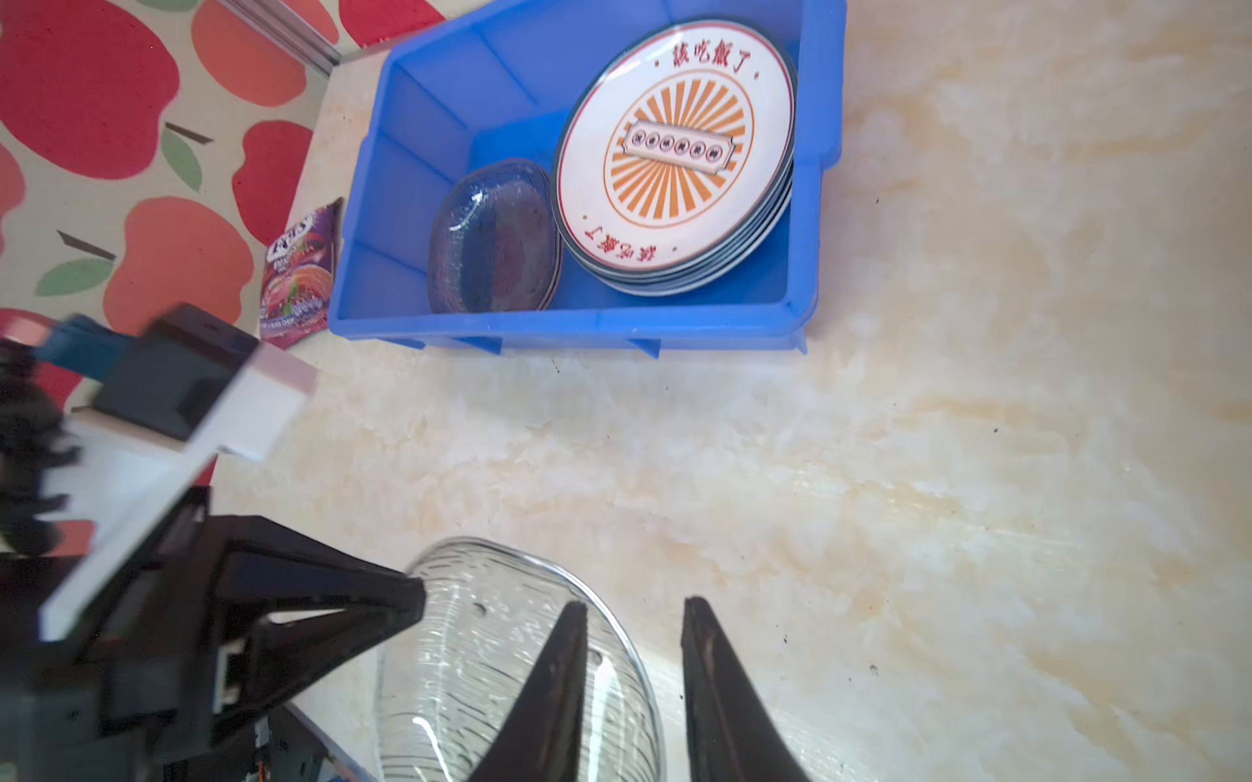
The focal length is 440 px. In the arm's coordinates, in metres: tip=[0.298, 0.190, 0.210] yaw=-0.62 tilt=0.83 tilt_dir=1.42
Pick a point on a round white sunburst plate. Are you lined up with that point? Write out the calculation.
Round white sunburst plate: pixel (680, 131)
Spot straight below the gripper: (628, 623)
Error right in the image: about -0.036 m (measured in the arm's xy plane; from this camera angle, the point appears right of the landing spot)
Error up in the image: about 0.255 m
Image right, in the arm's axes = (cos(yaw), sin(yaw)) = (cos(-0.62), sin(-0.62)) = (0.814, -0.581)
Image up, in the arm's axes = (-sin(yaw), cos(yaw)) = (0.581, 0.814)
Move = error right * image right + error up * image up = -0.036 * (0.814, -0.581) + 0.255 * (0.581, 0.814) = (0.119, 0.228) m
New position = tip + move = (0.298, 0.190) + (0.119, 0.228) = (0.417, 0.418) m
Length of the move = sqrt(0.119^2 + 0.228^2) = 0.257 m
Lined up (within 0.02 m)? 0.257 >= 0.02, so no
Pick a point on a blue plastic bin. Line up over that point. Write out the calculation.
Blue plastic bin: pixel (480, 88)
Spot straight below the gripper: (628, 623)
Error right in the image: about -0.221 m
Error up in the image: about 0.362 m
Image right, in the arm's axes = (cos(yaw), sin(yaw)) = (cos(-0.62), sin(-0.62)) = (0.814, -0.581)
Image up, in the arm's axes = (-sin(yaw), cos(yaw)) = (0.581, 0.814)
Move = error right * image right + error up * image up = -0.221 * (0.814, -0.581) + 0.362 * (0.581, 0.814) = (0.030, 0.423) m
New position = tip + move = (0.298, 0.190) + (0.030, 0.423) = (0.328, 0.613) m
Length of the move = sqrt(0.030^2 + 0.423^2) = 0.424 m
Lined up already (within 0.02 m)? 0.424 >= 0.02, so no
